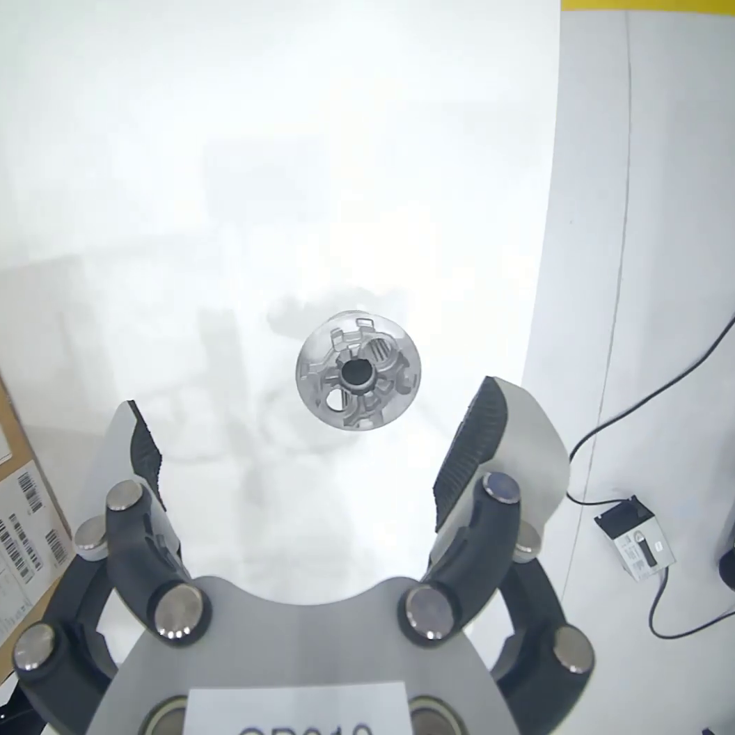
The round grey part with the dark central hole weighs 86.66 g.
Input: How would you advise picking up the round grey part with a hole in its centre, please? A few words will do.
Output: Grip it gently by its outer rim.
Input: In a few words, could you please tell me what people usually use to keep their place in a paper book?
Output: A bookmark
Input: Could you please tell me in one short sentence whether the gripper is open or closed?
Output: The gripper is open.
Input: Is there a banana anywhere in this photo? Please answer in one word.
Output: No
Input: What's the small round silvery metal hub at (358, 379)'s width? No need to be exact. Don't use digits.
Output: Six centimetres.
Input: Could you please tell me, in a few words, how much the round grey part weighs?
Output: 86.66 g
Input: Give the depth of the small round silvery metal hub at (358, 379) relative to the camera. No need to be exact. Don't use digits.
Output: Fifteen centimetres.
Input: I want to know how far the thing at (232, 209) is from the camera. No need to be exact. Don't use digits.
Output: Eighteen centimetres.
